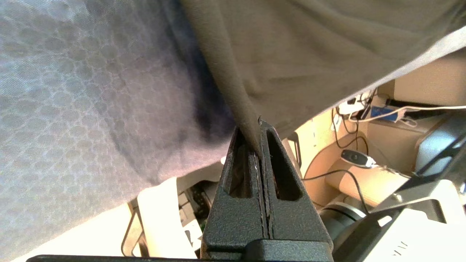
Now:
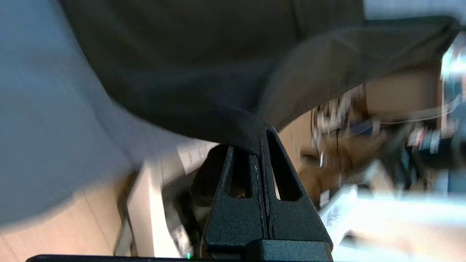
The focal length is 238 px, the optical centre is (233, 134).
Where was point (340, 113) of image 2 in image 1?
[364, 95]
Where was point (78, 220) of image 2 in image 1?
hidden
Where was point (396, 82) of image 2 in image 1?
[435, 65]
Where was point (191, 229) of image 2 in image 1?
[203, 216]
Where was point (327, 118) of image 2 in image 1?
[352, 101]
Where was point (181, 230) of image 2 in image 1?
[193, 220]
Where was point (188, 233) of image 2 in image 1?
[200, 223]
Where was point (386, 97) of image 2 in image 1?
[420, 81]
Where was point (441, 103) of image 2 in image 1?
out of view
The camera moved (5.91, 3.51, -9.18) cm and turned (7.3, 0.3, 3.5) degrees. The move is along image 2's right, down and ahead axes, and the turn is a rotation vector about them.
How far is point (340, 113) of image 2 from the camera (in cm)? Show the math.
Same point in image 1: (364, 95)
Lens distortion: small
Corrected for the turn = (364, 95) rotated by (-7.3, -0.3, -3.5) degrees = (359, 118)
Shift in x = 359 − 340 = 19 px
Pixels from centre = 359 − 233 = 126 px
Depth = (focal length × move right − pixels from centre × move ahead) / shift = (238 × 5.91 − 126 × (-9.18)) / 19 = (1406.58 − (-1156.68)) / 19 = 2563.26 / 19 = 134.9 cm
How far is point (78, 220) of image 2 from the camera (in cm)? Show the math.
Same point in image 1: hidden, so can't triangulate
Estimated depth ≈ 70.8 cm
